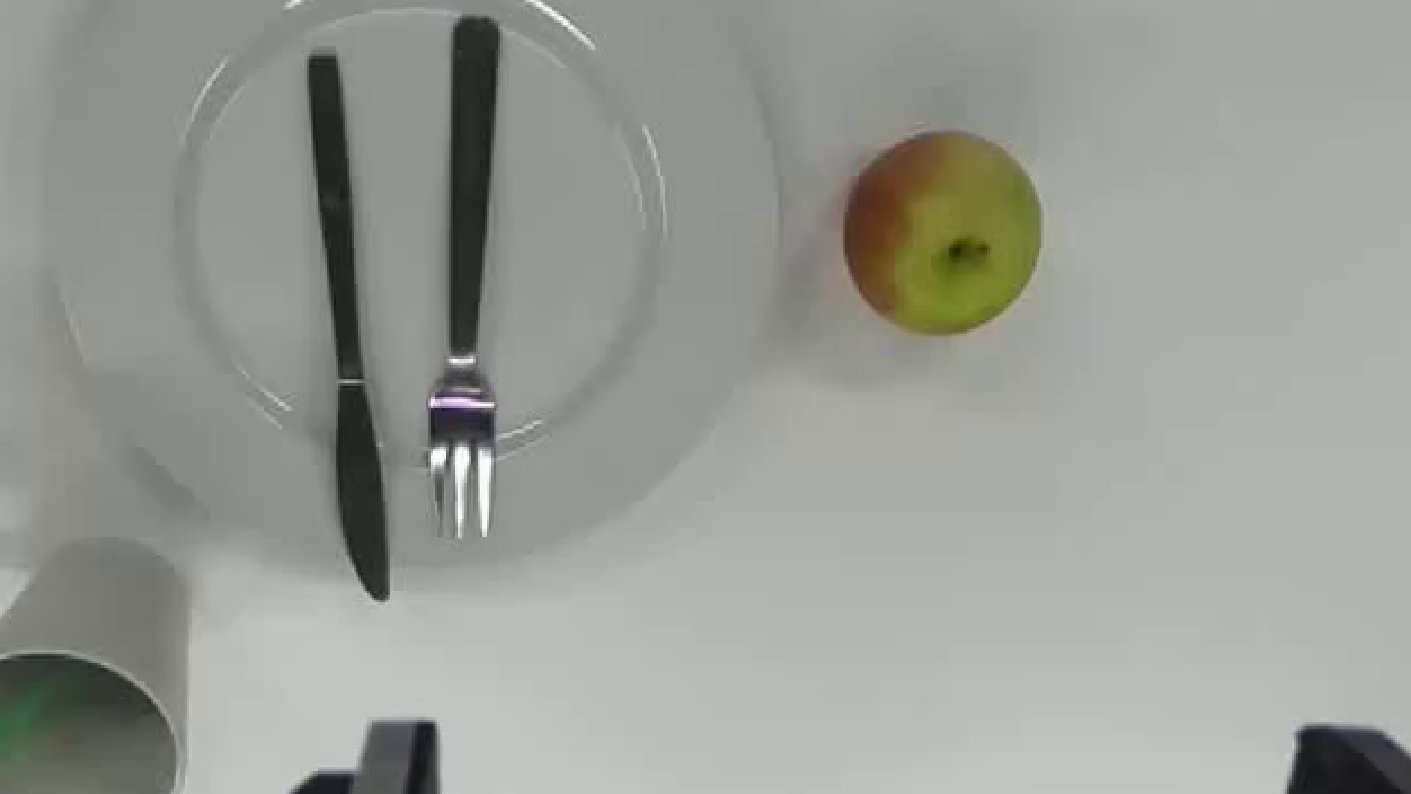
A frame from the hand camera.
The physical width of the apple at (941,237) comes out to 6.8 centimetres.
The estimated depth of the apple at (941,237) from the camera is 51.9 centimetres.
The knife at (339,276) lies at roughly 56.1 centimetres from the camera.
